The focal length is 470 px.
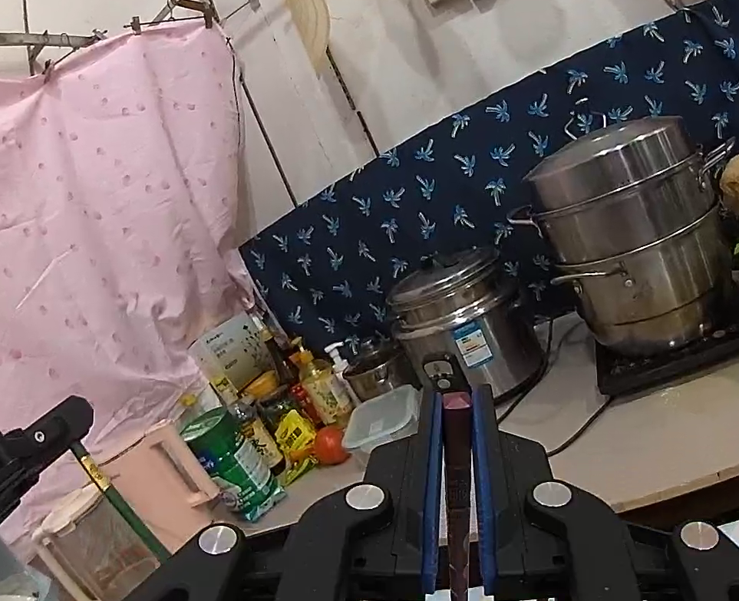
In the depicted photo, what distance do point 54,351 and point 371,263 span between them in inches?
29.89

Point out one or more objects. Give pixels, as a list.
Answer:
- dark chopstick (459, 546)

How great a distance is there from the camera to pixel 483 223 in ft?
3.29

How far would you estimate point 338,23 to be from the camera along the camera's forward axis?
1094 millimetres

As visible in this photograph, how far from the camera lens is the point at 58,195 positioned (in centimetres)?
88.0

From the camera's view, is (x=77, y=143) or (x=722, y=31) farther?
(x=77, y=143)

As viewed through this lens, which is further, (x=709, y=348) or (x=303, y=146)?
(x=303, y=146)

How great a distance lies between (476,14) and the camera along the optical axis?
95.7cm

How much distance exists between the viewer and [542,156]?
90.0 centimetres

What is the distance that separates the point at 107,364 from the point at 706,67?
1349 millimetres

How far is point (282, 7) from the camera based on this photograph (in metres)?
1.14

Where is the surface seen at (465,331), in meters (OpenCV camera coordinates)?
(0.161, 0.052, 0.791)

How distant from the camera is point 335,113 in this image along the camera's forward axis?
3.860 ft

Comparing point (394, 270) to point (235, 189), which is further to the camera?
point (235, 189)

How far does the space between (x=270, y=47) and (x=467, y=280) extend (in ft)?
2.96

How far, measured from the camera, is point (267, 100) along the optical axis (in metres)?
1.24

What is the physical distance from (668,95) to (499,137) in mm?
371

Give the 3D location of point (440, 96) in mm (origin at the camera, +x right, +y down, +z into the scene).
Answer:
(156, -488, 1057)
